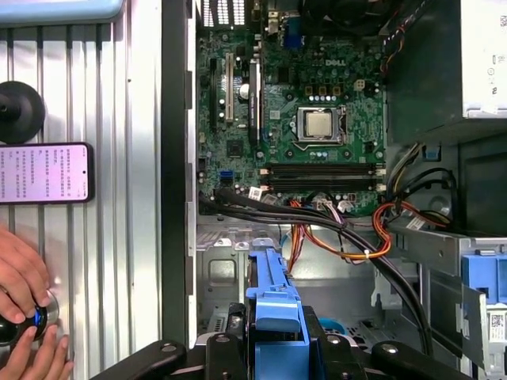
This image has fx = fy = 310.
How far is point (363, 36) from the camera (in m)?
0.359
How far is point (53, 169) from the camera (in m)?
0.405
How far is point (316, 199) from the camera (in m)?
0.389
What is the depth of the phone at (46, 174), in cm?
41.0
